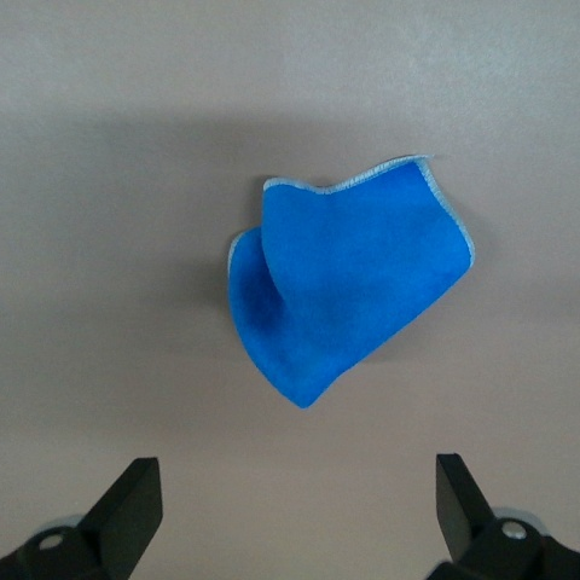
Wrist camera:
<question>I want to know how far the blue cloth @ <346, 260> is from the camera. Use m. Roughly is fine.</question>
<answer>0.30 metres.</answer>
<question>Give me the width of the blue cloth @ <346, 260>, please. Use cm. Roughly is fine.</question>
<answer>17 centimetres.</answer>
